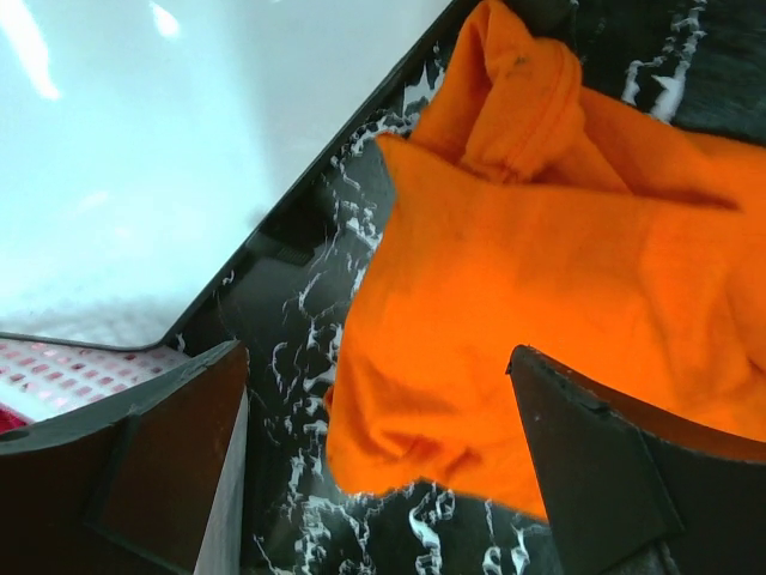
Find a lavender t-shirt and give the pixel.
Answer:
Not found
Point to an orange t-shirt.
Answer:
(539,289)
